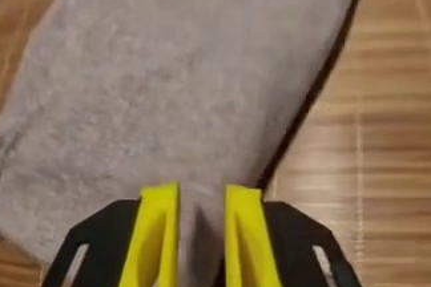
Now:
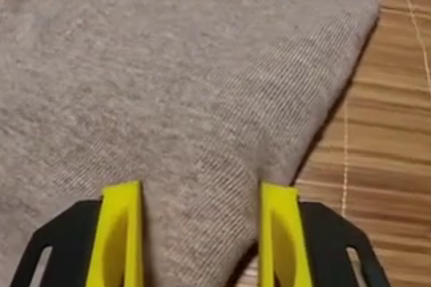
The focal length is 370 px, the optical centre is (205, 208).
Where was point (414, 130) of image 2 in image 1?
[412, 69]
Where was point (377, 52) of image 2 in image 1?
[372, 2]
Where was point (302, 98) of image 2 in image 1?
[310, 62]
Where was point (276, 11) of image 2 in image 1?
out of view
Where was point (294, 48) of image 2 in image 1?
[298, 18]
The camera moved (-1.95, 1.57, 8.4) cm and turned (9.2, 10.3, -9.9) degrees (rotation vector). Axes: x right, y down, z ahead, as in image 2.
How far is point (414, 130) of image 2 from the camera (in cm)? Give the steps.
In image 1: (412, 69)
Lens distortion: too large to triangulate
Estimated depth ≈ 28.4 cm
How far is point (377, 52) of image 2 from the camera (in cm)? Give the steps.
In image 1: (372, 2)
Lens distortion: too large to triangulate
Estimated depth ≈ 33.0 cm
